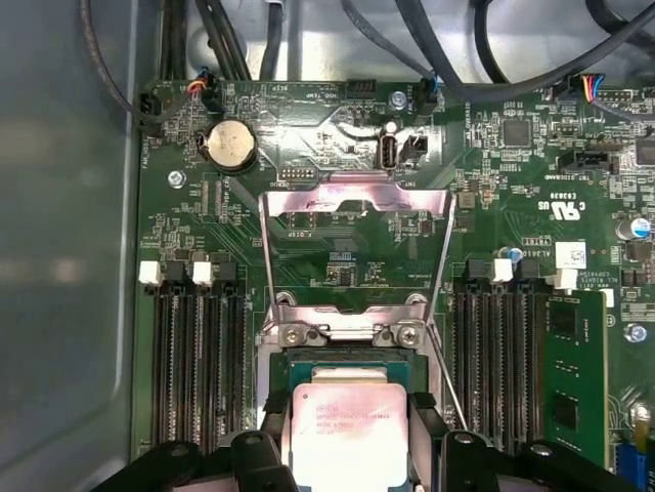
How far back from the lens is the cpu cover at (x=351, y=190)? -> About 0.124 metres.
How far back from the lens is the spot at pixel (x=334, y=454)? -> About 0.149 metres.
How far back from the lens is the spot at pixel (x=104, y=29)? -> About 0.149 metres.
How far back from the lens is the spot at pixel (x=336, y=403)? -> About 0.151 metres.
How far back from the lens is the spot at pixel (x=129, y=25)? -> About 0.167 metres.
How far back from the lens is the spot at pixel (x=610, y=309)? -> About 0.171 metres.
